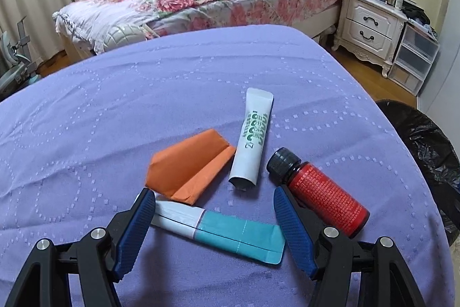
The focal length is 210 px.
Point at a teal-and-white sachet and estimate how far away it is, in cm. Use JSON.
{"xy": [220, 227], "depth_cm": 10.6}
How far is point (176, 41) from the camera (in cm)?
27.2
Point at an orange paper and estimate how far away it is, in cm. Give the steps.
Pixel: (190, 170)
Endpoints: (161, 194), (214, 130)
Apparent size = sqrt((214 - 161)^2 + (194 - 130)^2) = 83 px
Real size: about 5.5 cm
Depth = focal length * real size / apparent size = 210 * 5.5 / 83 = 13.9 cm
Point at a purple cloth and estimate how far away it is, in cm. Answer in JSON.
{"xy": [108, 113], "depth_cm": 18.7}
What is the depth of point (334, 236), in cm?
6.5
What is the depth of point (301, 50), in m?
0.23
